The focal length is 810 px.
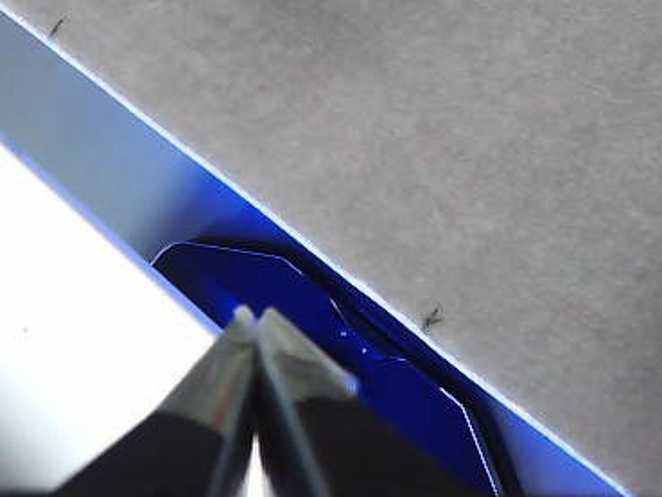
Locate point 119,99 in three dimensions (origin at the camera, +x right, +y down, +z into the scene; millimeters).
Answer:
(-95, -67, 353)

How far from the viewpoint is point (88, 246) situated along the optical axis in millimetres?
354

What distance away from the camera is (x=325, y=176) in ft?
1.079

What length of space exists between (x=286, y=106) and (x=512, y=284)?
0.115m

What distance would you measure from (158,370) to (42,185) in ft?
0.345

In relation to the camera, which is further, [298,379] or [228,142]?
[228,142]

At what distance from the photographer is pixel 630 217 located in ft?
0.993

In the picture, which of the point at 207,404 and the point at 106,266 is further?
the point at 106,266

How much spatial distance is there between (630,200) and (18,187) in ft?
0.851

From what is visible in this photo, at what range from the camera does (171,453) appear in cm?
8.8

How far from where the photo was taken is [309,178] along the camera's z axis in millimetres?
330

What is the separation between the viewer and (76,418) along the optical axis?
1.138ft

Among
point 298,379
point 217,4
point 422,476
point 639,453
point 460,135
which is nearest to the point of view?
point 422,476

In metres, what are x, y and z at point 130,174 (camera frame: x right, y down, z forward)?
(-0.299, -0.109, 1.178)

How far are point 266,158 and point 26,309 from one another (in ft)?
0.427

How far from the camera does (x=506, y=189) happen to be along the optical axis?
1.028 feet

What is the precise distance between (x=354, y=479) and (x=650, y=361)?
23.7cm

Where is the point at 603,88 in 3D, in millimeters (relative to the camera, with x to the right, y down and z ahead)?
(101, -60, 310)

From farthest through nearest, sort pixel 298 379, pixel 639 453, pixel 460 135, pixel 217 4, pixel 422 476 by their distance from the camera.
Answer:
pixel 217 4 > pixel 460 135 > pixel 639 453 > pixel 298 379 > pixel 422 476

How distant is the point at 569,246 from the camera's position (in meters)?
0.306

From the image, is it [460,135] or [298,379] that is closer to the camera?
[298,379]

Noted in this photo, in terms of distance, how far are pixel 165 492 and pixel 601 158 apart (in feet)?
0.857

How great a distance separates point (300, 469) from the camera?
0.299 ft
